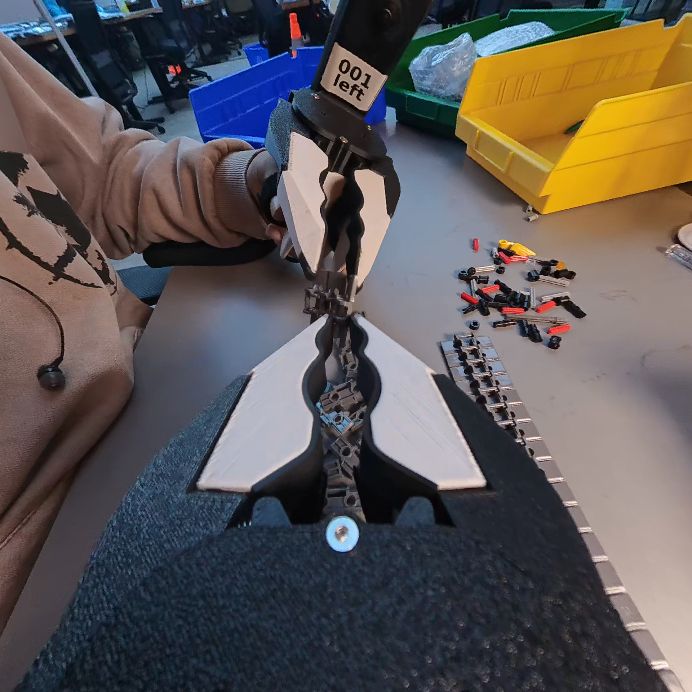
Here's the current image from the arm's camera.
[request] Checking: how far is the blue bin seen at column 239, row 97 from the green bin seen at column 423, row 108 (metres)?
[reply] 0.314
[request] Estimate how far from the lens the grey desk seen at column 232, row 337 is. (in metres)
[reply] 0.266
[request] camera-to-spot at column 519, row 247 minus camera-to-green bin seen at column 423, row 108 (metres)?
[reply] -0.186
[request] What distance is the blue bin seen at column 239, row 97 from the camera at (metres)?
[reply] 0.503
